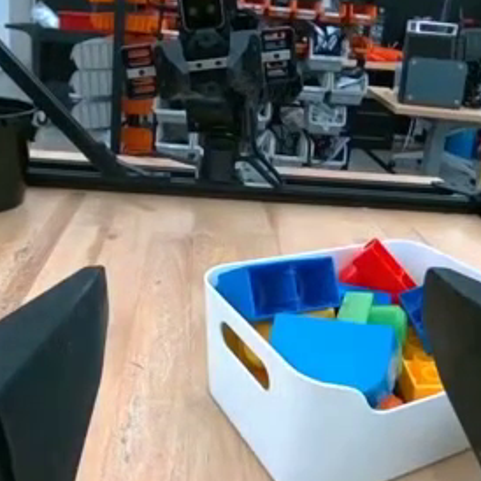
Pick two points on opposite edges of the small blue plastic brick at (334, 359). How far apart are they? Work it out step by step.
Actual size ≈ 6.2 cm
Opposite edges: (279, 353), (398, 367)
Size in pixels = sqrt((398 - 279)^2 + (367 - 353)^2) = 120 px
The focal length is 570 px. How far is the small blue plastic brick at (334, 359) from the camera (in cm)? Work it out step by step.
Depth = focal length * actual size / size in pixels = 570 * 6.2 / 120 = 29.4 cm
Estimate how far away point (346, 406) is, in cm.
27.2
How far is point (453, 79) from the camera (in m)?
2.268
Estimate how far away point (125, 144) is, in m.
2.648
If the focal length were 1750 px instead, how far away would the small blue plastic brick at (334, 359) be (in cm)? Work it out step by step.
Depth = focal length * actual size / size in pixels = 1750 * 6.2 / 120 = 90.4 cm
